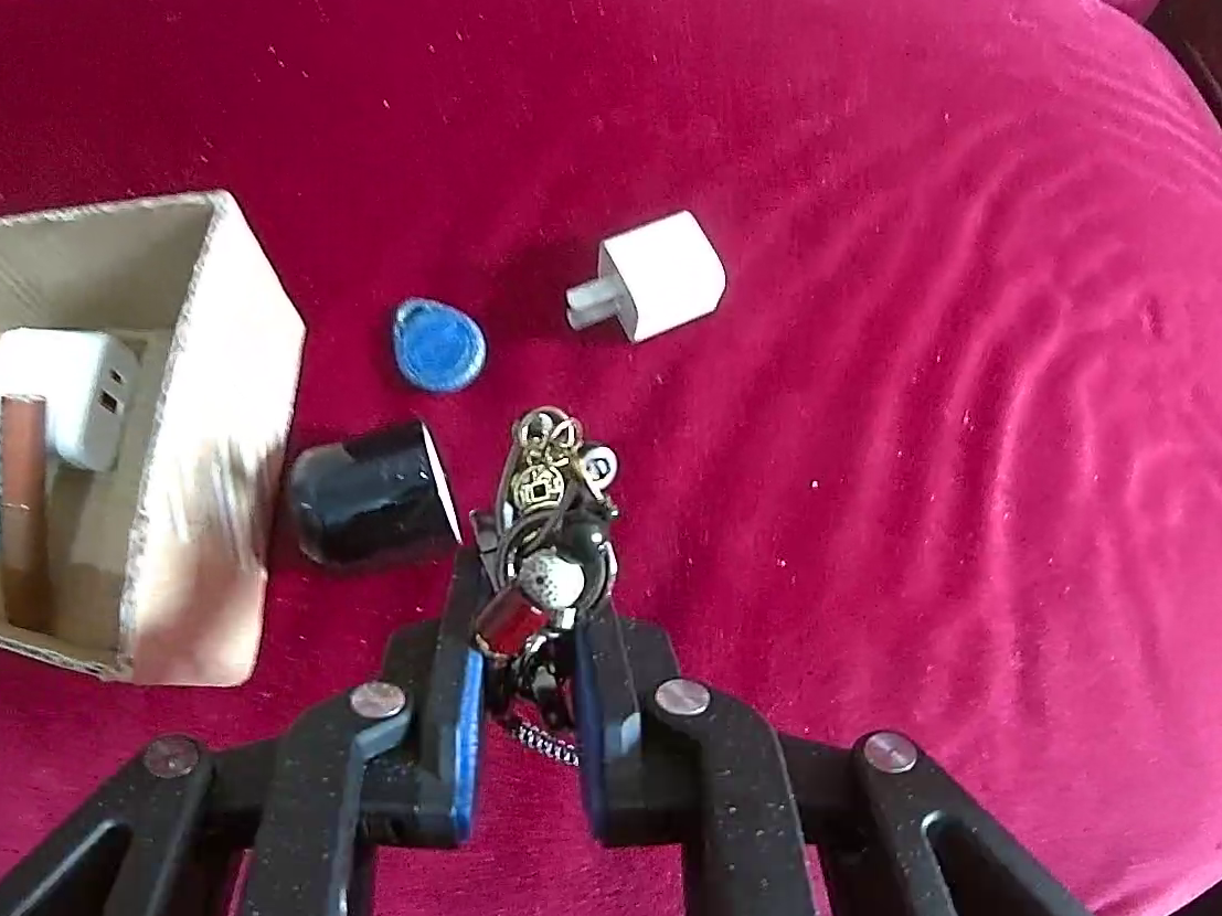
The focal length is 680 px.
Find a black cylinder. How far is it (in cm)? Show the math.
Pixel: (371, 501)
Edge pixels: (352, 438), (388, 567)
Size in pixels = √((388 - 352)² + (567 - 438)²) = 134 px
Real size ≈ 3.3 cm
Distance = focal length · real size / size in pixels = 680 · 3.3 / 134 = 16.7 cm
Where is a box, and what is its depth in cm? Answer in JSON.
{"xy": [156, 545], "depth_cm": 11.8}
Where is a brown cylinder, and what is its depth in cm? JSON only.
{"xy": [21, 411], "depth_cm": 15.2}
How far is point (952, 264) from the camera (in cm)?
21.5
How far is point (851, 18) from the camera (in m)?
0.26
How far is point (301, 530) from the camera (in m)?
0.16
